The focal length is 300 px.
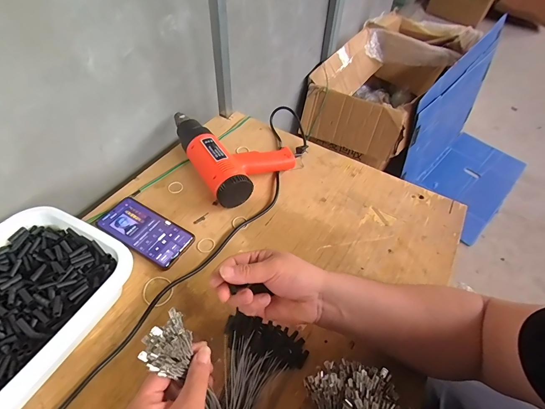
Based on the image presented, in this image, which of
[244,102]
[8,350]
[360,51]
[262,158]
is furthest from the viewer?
[360,51]

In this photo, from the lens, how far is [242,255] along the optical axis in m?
0.39

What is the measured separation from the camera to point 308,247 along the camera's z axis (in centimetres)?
52.3

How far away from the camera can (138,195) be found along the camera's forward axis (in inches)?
22.70

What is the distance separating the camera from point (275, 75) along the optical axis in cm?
108.5

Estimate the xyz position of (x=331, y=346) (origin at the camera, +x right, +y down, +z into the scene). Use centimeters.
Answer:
(8.4, 20.0, 42.7)

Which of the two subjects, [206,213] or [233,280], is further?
[206,213]

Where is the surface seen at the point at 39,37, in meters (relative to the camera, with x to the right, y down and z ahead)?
(-0.335, -0.239, 0.434)

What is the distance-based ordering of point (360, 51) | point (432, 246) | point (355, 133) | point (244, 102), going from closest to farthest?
point (432, 246) < point (244, 102) < point (355, 133) < point (360, 51)

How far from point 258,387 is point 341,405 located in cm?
10.5

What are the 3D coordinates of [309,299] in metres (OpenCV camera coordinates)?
(0.044, 0.113, 0.358)

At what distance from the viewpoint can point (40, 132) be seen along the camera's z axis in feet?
1.60

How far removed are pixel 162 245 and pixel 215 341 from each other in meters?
0.18

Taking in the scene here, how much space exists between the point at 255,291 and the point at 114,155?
453mm

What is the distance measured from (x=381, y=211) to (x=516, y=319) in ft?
0.89

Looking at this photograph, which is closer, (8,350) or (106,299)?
(8,350)

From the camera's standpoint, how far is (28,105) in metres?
0.46

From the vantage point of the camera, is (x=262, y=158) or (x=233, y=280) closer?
(x=233, y=280)

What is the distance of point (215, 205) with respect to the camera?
0.58 metres

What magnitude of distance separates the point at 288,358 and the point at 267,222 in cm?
23.1

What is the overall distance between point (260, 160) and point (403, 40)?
58.19 inches

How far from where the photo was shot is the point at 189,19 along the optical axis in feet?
2.18

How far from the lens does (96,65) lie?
52.2 cm
